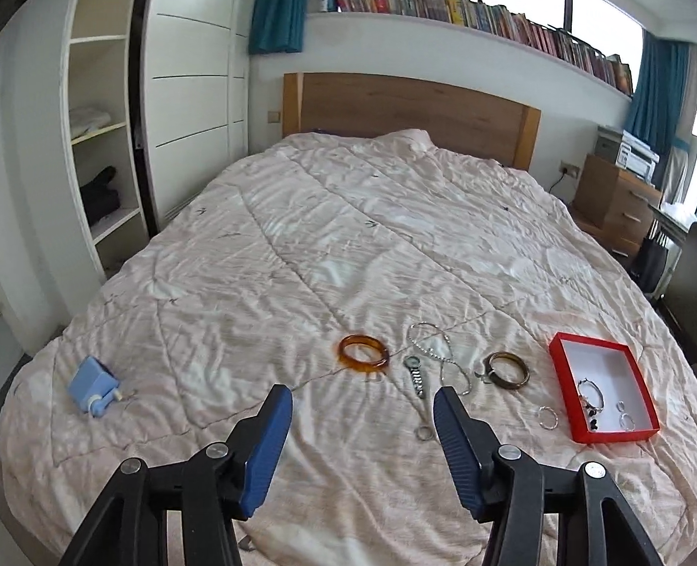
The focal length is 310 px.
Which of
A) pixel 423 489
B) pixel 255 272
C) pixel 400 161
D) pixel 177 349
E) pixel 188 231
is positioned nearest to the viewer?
pixel 423 489

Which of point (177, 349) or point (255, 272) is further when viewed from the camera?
point (255, 272)

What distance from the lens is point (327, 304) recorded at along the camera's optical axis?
0.532 m

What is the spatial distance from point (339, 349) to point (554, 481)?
1.266ft

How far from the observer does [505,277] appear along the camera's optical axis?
0.641m

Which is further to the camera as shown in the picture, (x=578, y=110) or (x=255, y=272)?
(x=578, y=110)

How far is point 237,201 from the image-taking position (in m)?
0.914

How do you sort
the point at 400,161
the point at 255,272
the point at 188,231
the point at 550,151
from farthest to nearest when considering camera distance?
1. the point at 550,151
2. the point at 400,161
3. the point at 188,231
4. the point at 255,272

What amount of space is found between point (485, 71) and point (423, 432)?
6.458 feet

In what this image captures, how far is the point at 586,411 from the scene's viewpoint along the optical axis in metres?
0.350

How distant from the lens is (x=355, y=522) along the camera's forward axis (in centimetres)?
24.9

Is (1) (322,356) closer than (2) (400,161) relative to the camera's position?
Yes

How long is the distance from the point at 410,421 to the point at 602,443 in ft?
1.053

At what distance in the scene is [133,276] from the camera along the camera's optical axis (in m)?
0.574

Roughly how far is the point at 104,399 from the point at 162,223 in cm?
98.6

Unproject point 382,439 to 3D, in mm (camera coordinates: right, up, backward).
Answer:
(41, -190, -340)

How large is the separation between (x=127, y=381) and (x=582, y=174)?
2.490 meters

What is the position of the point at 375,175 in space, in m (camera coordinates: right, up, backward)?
(0.103, 0.428, -1.161)

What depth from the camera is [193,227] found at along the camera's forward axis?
795mm

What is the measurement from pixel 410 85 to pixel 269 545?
1.988 metres

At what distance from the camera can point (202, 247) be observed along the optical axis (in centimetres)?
70.3

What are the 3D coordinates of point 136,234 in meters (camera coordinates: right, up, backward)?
(-0.917, 0.233, -1.090)

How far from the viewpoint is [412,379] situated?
41.0 centimetres
